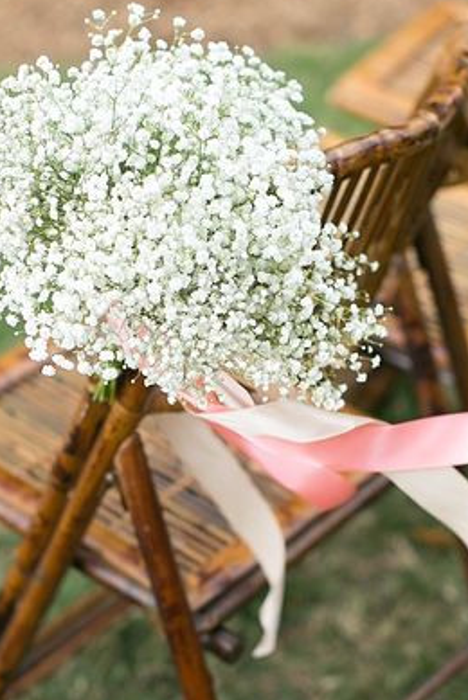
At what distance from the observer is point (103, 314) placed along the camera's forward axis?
4.80 ft

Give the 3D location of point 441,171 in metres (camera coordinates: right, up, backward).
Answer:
(0.28, 0.24, -1.92)

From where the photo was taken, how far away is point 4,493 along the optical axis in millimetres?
2104

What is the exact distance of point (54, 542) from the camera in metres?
1.93

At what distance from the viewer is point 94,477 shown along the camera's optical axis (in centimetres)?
181

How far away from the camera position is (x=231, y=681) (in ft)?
8.69

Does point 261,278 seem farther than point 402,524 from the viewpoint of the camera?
No

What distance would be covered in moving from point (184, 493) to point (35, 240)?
75cm

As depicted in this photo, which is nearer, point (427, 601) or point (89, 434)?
point (89, 434)

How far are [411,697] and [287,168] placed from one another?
1.06 metres

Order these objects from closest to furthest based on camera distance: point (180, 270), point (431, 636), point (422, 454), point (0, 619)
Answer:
point (180, 270)
point (422, 454)
point (0, 619)
point (431, 636)

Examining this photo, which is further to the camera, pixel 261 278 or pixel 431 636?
pixel 431 636

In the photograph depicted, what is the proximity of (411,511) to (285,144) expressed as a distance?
64.8 inches

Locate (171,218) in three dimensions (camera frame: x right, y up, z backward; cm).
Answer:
(-6, 13, -142)

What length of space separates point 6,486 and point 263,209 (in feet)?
2.86

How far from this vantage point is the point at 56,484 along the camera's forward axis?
1.89 m

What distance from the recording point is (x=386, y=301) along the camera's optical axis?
86.7 inches

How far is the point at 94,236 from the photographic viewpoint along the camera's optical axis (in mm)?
1456

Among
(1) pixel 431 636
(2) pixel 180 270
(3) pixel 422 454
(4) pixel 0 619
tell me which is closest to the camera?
(2) pixel 180 270

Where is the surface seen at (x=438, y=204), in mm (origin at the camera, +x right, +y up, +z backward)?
(387, 275, -2728)

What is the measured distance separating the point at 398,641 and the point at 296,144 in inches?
56.9

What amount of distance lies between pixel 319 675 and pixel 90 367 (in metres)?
1.30

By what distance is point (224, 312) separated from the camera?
1452 mm
